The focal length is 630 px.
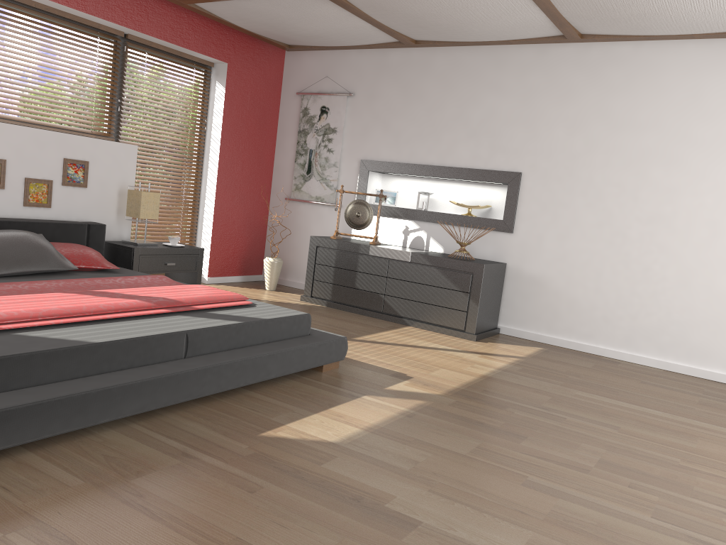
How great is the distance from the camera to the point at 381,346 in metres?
4.34

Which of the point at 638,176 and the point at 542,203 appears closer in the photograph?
the point at 638,176

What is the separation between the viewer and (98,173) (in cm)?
485

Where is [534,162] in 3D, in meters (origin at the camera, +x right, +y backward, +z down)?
(1.42, -5.19, -0.91)

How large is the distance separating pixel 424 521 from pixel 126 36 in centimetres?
473

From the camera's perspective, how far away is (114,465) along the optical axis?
209 cm

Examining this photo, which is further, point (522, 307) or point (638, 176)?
point (522, 307)

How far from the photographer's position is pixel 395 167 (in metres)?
5.87

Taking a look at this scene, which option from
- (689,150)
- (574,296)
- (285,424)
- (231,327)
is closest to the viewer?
(285,424)

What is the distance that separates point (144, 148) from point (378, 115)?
215 centimetres

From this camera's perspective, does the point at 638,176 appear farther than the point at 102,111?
No

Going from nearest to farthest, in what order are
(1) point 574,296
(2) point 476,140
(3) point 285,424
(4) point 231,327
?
(3) point 285,424 < (4) point 231,327 < (1) point 574,296 < (2) point 476,140

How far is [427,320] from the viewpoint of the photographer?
5139 mm

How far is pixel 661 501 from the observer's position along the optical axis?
92.2 inches

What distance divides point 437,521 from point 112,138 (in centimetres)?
444

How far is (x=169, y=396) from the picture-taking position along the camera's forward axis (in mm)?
2551

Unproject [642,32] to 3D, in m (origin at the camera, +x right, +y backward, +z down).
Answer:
(1.93, -4.35, -1.66)

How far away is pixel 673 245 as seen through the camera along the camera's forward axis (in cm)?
466

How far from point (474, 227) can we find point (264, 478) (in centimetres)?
326

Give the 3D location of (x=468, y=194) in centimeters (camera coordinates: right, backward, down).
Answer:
(97, -578, -72)

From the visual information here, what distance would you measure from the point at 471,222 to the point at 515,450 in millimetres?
3060

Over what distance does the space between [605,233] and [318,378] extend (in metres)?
2.77

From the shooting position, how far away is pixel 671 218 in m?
4.67
